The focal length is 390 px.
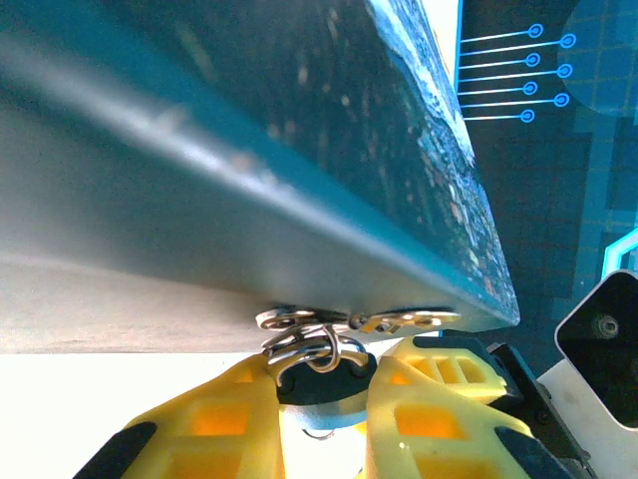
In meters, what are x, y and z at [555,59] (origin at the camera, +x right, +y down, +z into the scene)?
(0.316, -0.239, 0.512)

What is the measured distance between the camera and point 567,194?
0.529 meters

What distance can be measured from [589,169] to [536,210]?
82mm

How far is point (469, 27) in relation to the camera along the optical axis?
560mm

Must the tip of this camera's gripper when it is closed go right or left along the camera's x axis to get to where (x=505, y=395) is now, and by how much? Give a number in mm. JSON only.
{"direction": "right", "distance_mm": 70}

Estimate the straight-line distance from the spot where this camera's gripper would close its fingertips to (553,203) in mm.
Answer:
561

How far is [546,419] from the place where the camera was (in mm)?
147

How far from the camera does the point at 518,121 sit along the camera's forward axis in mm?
545

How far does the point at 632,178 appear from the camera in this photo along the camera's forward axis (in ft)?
1.612

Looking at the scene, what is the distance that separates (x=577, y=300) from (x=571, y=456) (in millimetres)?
488

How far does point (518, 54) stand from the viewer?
20.99 inches

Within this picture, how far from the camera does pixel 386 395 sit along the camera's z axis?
7.0 cm

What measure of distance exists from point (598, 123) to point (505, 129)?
110 mm

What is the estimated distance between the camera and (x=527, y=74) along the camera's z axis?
1.742ft

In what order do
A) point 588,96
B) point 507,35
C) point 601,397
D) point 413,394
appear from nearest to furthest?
1. point 413,394
2. point 601,397
3. point 588,96
4. point 507,35

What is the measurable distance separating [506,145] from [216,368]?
0.531 meters

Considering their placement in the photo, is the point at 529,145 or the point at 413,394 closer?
the point at 413,394

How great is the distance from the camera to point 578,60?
19.69 inches

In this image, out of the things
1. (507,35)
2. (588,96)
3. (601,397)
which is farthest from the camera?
(507,35)

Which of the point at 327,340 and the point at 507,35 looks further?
the point at 507,35

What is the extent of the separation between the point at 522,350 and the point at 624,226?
0.739 ft

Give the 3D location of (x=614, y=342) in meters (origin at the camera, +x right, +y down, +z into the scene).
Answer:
(0.107, 0.038, 0.139)

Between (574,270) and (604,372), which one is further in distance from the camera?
(574,270)

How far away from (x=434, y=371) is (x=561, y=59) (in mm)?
542

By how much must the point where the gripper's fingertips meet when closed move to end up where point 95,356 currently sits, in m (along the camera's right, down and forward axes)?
(-0.078, 0.006, 0.038)

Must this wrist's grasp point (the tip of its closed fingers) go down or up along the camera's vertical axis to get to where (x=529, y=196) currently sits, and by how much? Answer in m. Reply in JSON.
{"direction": "up", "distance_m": 0.096}

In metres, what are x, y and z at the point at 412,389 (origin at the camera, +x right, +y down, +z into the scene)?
(0.017, 0.028, 0.071)
